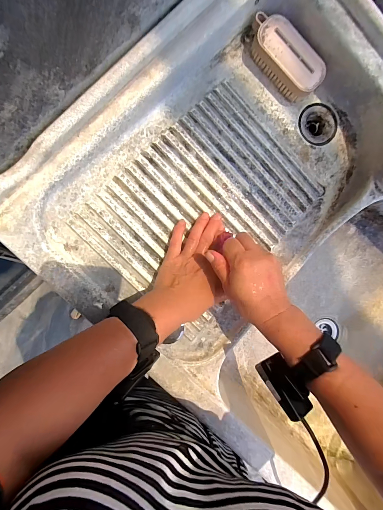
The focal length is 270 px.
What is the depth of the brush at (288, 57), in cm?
41.9
